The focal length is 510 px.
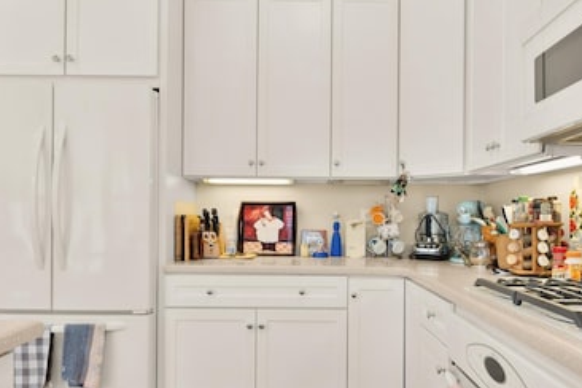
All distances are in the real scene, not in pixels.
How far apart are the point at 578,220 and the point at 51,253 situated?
234 centimetres

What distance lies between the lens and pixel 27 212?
2.47 meters

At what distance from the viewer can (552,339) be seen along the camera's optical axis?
0.95 metres

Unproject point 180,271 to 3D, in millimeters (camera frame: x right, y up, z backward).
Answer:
(-543, -386, -2518)

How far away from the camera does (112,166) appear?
97.2 inches

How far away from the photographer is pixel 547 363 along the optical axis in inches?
39.2

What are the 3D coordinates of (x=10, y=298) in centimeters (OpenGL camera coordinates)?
(-133, -50, -245)

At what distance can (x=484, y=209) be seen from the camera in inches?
115

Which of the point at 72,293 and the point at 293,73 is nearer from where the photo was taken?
the point at 72,293

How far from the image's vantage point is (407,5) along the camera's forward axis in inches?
112

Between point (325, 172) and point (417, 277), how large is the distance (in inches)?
36.0

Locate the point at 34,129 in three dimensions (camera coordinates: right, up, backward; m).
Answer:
(-1.21, 0.30, -2.48)

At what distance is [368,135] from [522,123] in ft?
3.97

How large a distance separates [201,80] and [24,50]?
2.84 feet

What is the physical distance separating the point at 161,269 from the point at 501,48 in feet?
6.13

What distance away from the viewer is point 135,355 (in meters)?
2.43

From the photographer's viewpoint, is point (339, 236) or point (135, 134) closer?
point (135, 134)

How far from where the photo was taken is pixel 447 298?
1.71 m

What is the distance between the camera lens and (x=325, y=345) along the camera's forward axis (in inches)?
98.3

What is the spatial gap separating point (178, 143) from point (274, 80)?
64 cm

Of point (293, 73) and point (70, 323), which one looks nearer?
point (70, 323)
